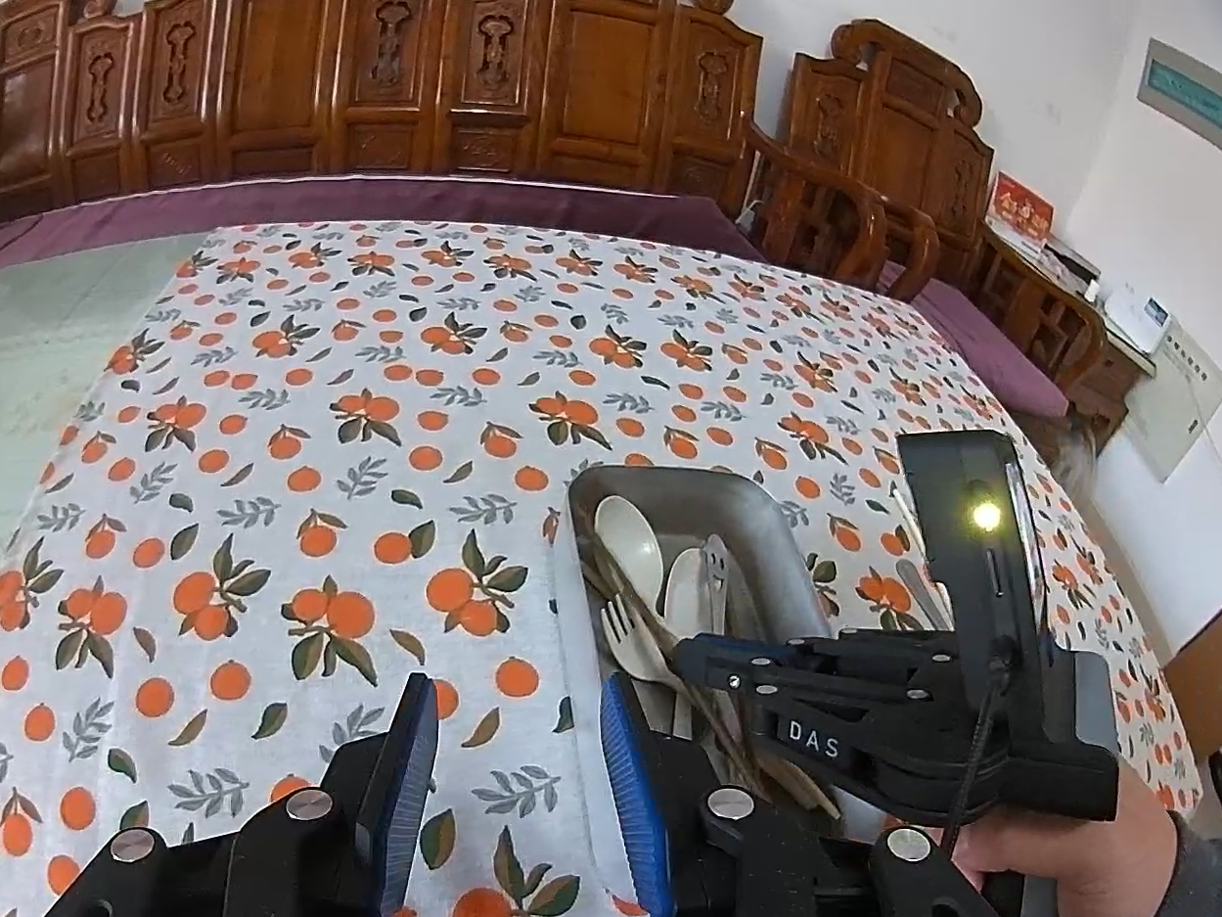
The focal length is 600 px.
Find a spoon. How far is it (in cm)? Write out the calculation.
Pixel: (622, 526)
Edge pixels: (602, 500), (661, 585)
Apparent span = √((661 − 602)² + (585 − 500)²) = 103 px
Actual span ≈ 5.6 cm
Depth = focal length × actual span ÷ apparent span = 600 × 5.6 ÷ 103 = 32.6 cm
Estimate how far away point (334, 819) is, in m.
0.078
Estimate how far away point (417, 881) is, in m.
0.218
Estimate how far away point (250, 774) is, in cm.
23.5
